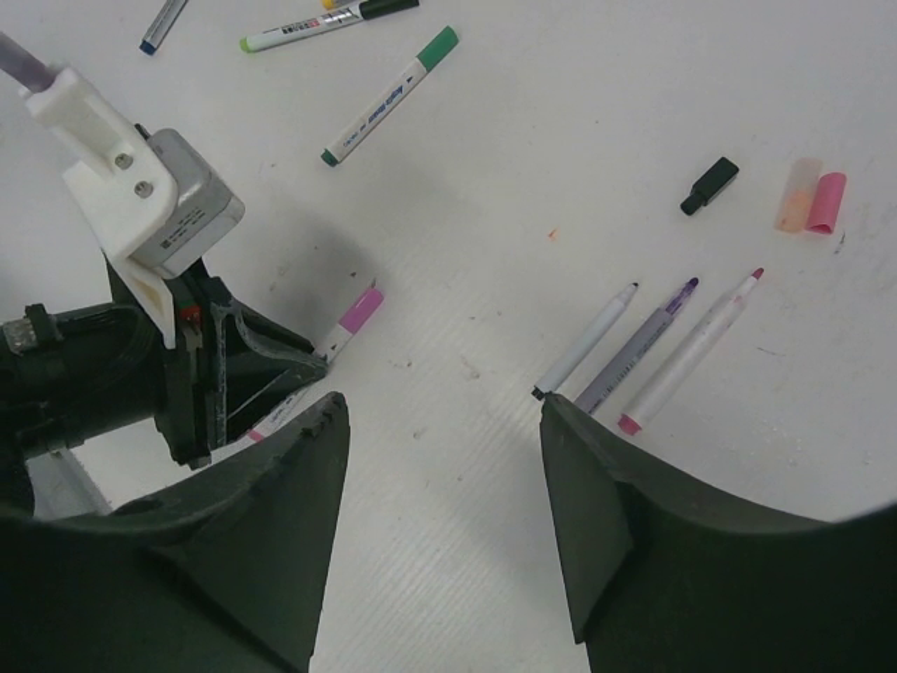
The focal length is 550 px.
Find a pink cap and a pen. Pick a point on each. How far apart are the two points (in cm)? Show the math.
Pink cap: pixel (830, 192), depth ≈ 28.0 cm
Pen: pixel (614, 309), depth ≈ 30.6 cm
Difference across the image ≈ 12.0 cm
Depth difference = 30.6 − 28.0 = 2.6 cm
Total distance = √(difference across the image² + depth difference²) = √(12.0² + 2.6²) = 12.3 cm
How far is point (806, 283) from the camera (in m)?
0.284
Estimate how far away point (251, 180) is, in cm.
39.4
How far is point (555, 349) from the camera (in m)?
0.313
